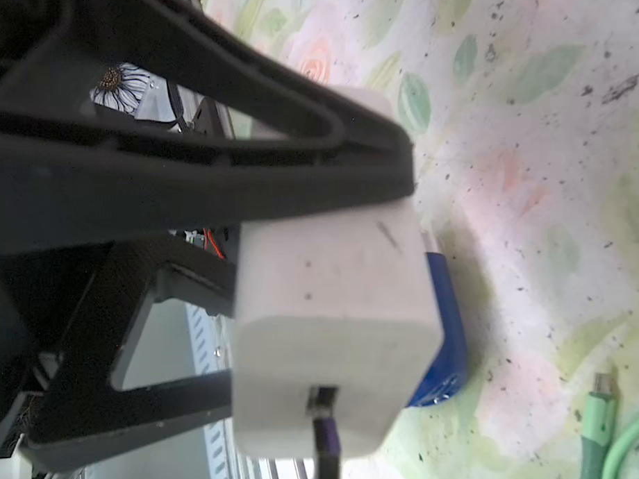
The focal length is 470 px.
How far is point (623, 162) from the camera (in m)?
0.162
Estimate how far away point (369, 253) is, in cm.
7.5
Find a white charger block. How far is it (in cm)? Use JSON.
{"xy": [336, 318], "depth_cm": 6.8}
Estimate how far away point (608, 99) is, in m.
0.168
